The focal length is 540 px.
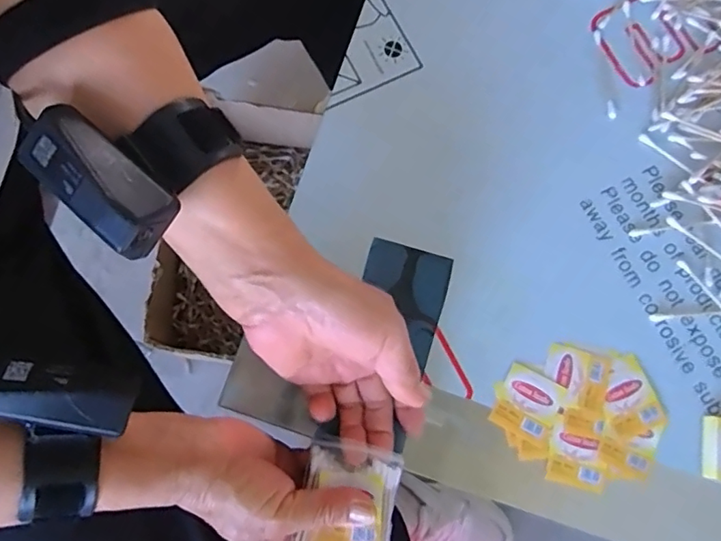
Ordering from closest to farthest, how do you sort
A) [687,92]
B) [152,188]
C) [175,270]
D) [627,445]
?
[152,188] < [627,445] < [687,92] < [175,270]

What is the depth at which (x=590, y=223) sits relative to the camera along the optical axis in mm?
408

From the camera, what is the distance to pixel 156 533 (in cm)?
33.6

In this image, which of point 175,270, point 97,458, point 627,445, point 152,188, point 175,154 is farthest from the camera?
point 175,270

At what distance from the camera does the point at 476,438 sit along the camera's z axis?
0.370m

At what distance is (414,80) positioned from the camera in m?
0.420

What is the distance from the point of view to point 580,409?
375mm

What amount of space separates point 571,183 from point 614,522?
0.234m

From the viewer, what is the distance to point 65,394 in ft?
0.830

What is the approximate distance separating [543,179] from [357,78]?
16.0 centimetres

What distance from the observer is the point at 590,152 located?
16.45 inches

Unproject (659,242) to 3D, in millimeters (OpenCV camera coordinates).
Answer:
(216, -20, 405)

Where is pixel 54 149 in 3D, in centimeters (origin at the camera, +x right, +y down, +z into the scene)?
(-12.9, -5.1, 22.2)

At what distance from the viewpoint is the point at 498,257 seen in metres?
0.397

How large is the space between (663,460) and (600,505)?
0.174 feet

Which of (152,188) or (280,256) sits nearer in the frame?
(152,188)

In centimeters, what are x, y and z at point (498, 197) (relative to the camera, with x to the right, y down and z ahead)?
(10.0, -5.3, 40.5)

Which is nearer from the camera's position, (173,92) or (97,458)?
(173,92)

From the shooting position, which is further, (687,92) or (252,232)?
(687,92)

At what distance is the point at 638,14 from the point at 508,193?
0.188 m

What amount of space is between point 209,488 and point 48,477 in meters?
0.080

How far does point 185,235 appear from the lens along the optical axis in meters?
0.271

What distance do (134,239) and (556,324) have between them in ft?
0.949
